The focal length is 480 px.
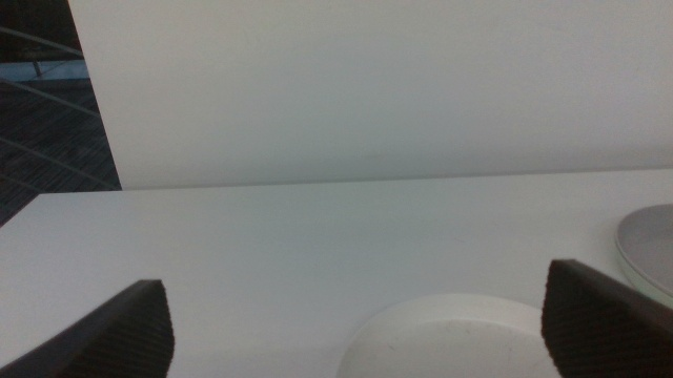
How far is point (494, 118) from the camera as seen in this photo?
1.972 feet

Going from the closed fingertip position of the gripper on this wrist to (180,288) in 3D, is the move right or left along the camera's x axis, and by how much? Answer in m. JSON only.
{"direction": "left", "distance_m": 0.139}

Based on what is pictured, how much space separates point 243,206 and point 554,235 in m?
0.329

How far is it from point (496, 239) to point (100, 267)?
1.237ft

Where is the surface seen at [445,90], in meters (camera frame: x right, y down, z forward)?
(0.133, -0.120, 0.581)

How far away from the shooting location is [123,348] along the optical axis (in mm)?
97

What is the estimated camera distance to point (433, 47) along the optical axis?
0.556 metres

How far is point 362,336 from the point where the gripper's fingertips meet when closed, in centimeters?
24.2

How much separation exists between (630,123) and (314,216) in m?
0.425

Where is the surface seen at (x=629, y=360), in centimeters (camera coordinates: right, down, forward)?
(5.4, 3.2, 8.8)

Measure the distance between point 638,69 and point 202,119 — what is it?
53.3cm

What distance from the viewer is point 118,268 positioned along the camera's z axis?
1.454ft

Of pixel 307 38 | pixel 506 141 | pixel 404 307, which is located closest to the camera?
pixel 404 307

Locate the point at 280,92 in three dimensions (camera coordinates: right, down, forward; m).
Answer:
(-0.067, -0.117, 0.575)

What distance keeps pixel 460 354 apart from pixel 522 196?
0.262 m

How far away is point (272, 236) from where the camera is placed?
19.01 inches

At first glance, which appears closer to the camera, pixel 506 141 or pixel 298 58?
pixel 298 58

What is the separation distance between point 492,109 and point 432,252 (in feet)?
0.784

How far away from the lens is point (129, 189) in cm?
63.1

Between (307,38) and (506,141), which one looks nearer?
(307,38)

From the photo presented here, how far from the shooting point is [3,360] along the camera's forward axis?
34.5 centimetres

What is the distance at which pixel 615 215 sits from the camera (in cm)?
49.9

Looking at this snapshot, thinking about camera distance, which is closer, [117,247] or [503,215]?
[117,247]

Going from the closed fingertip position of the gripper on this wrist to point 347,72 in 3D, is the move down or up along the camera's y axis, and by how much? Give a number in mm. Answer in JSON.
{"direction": "up", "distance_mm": 170}

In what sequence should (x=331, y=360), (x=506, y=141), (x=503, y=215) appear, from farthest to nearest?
1. (x=506, y=141)
2. (x=503, y=215)
3. (x=331, y=360)

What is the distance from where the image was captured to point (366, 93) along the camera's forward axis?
580 millimetres

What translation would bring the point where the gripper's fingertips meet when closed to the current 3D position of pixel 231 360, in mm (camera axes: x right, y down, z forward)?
(-78, 91, 221)
